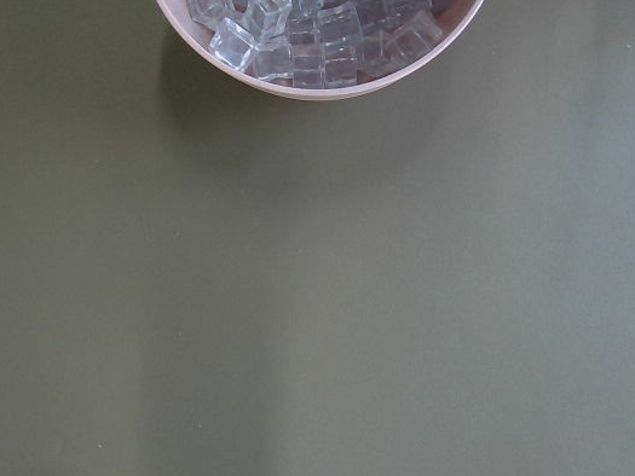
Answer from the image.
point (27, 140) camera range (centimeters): 38.7
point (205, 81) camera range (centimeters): 38.7
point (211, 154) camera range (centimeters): 38.6
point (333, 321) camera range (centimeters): 38.2
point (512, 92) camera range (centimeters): 38.4
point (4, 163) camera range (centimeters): 38.7
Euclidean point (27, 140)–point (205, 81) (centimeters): 13.3
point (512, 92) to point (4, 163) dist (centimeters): 35.7
